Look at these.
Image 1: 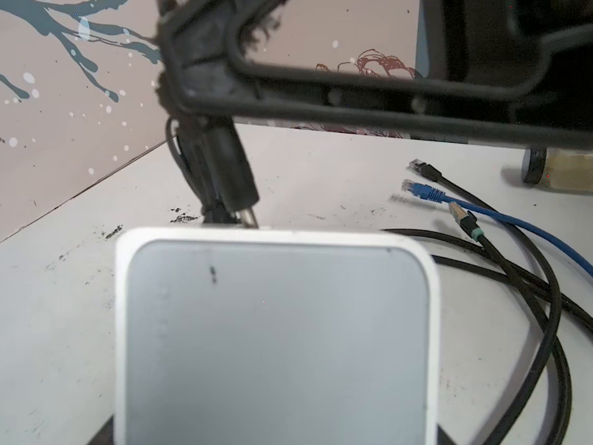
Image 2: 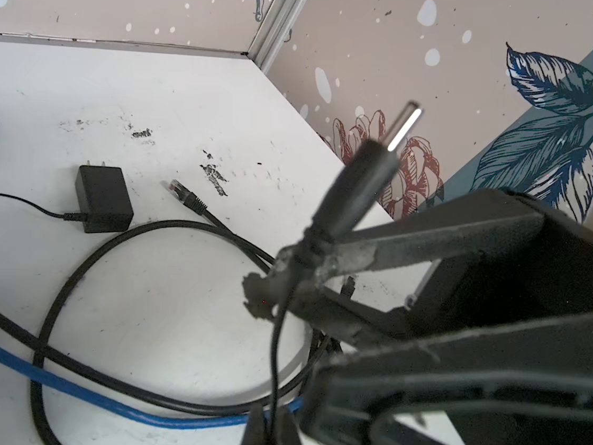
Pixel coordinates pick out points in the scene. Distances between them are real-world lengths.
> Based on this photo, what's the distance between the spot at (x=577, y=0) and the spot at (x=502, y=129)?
Straight line: 16.3 centimeters.
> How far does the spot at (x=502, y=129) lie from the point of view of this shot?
It's roughly 56.1 centimeters from the lens.
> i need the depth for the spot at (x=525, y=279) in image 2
Somewhere near 11.3 centimeters.
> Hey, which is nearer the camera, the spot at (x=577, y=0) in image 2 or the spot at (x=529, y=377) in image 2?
That would be the spot at (x=529, y=377) in image 2.
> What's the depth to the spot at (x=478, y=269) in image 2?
About 11.2 centimeters.
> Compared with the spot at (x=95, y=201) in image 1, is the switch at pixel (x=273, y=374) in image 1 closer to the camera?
Yes
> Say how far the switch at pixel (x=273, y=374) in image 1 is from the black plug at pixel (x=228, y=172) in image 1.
Just about 4.1 centimeters.
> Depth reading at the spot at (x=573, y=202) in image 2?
It's 54.2 centimeters away.
